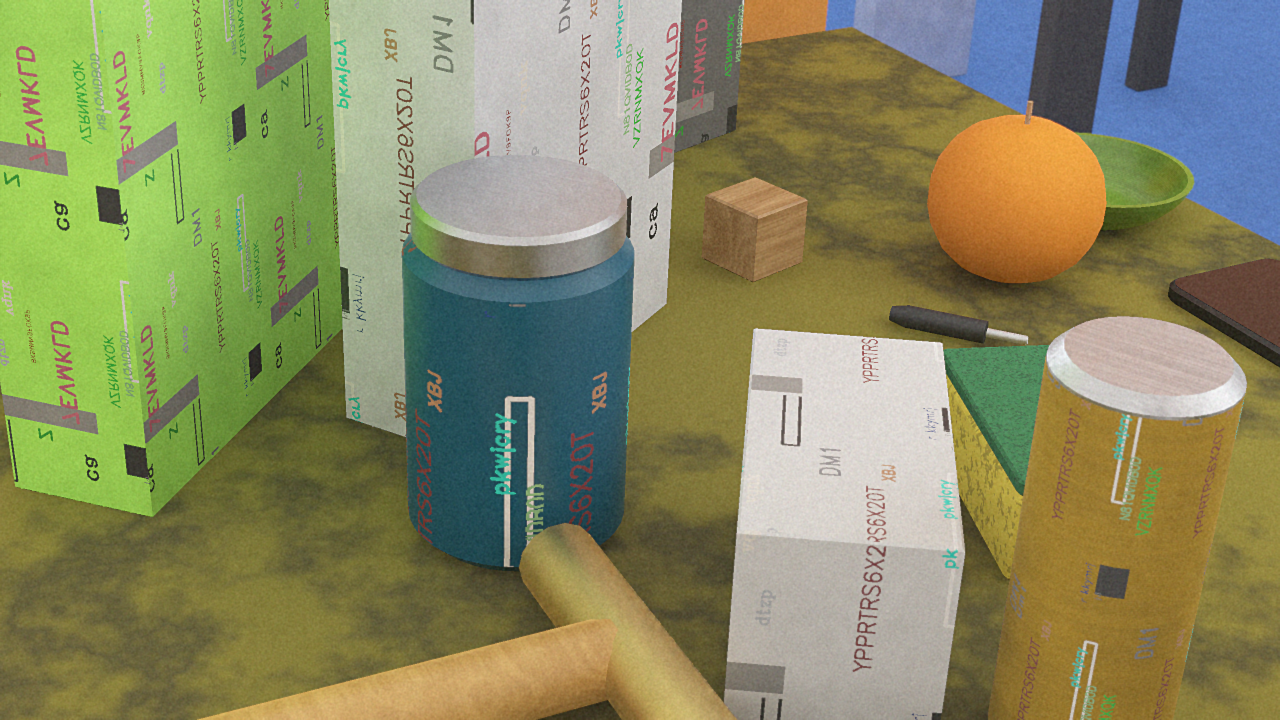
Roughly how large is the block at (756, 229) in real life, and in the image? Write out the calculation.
True size ≈ 4.5 cm
Endpoints: (704, 225), (804, 234)
Size in pixels = √((804 - 704)² + (234 - 225)²) = 100 px
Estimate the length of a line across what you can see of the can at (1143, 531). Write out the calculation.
True size ≈ 5.1 cm
Endpoints: (1021, 511), (1211, 542)
Size in pixels = √((1211 - 1021)² + (542 - 511)²) = 193 px
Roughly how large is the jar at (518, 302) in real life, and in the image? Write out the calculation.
True size ≈ 13.9 cm
Endpoints: (518, 155), (518, 570)
Size in pixels = 570 - 155 = 415 px
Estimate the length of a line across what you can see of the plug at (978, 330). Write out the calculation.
True size ≈ 5.9 cm
Endpoints: (890, 313), (1027, 340)
Size in pixels = √((1027 - 890)² + (340 - 313)²) = 140 px
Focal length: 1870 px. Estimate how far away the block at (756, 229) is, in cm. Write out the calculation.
Distance from the camera = focal length × true size / size in pixels = 1870 × 4.5 / 100 = 84.2 cm
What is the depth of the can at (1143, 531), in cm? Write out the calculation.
Distance from the camera = focal length × true size / size in pixels = 1870 × 5.1 / 193 = 49.4 cm
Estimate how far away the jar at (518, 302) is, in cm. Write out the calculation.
Distance from the camera = focal length × true size / size in pixels = 1870 × 13.9 / 415 = 62.6 cm
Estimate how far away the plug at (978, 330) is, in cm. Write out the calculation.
Distance from the camera = focal length × true size / size in pixels = 1870 × 5.9 / 140 = 78.8 cm
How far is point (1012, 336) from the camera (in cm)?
78.8
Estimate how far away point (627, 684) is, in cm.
55.1
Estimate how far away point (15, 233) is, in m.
0.615
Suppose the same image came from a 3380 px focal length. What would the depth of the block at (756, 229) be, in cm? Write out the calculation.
Distance from the camera = focal length × true size / size in pixels = 3380 × 4.5 / 100 = 152.1 cm
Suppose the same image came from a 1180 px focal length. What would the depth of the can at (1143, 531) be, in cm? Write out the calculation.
Distance from the camera = focal length × true size / size in pixels = 1180 × 5.1 / 193 = 31.2 cm
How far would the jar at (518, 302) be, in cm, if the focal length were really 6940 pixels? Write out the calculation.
Distance from the camera = focal length × true size / size in pixels = 6940 × 13.9 / 415 = 232.4 cm
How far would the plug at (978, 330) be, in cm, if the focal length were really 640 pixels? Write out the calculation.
Distance from the camera = focal length × true size / size in pixels = 640 × 5.9 / 140 = 27.0 cm
